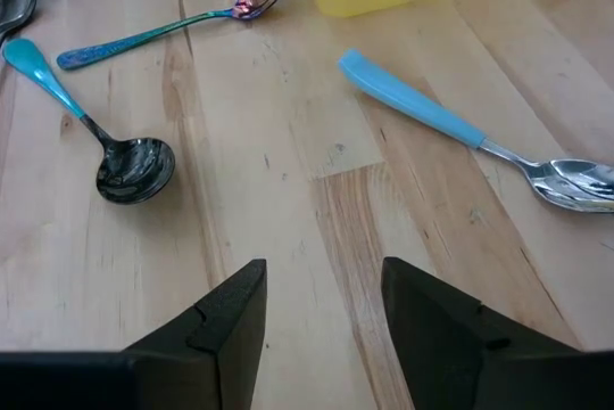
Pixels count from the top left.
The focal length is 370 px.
[request] If the image were cropped to keep only x < width / 2, would the light-blue-handled spoon located at <582, 186> be cut out?
[reply] yes
[request] To help someone find the light-blue-handled spoon located at <582, 186>, should I tell them to look right of the iridescent spoon located at <113, 47> in the image?
[reply] yes
[request] If the robot kept only the right half of the image, would the blue-handled spoon located at <138, 163> still be visible?
[reply] no
[request] A rope from the camera is just long enough to reach the light-blue-handled spoon located at <582, 186>. Would it reach the iridescent spoon located at <113, 47> too?
[reply] no
[request] Scanning the camera image from right to left, does the iridescent spoon located at <113, 47> show up later than the gripper?
[reply] yes
[request] Moving the light-blue-handled spoon located at <582, 186> and the iridescent spoon located at <113, 47> only sideways so that one eclipses the other as seen from the camera, which does the eclipsing, the iridescent spoon located at <113, 47> or the light-blue-handled spoon located at <582, 186>?
[reply] the light-blue-handled spoon
